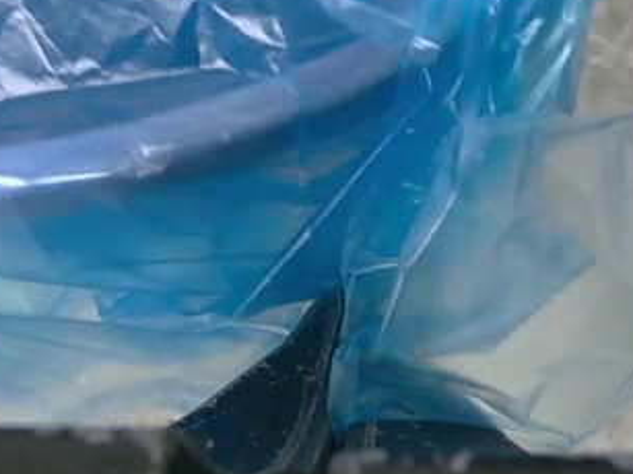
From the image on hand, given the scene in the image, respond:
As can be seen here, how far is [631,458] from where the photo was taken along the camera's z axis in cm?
3.4

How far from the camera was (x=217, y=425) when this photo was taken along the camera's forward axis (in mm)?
84

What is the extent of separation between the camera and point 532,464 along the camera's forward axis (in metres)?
0.03

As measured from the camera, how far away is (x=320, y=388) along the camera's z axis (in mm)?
95
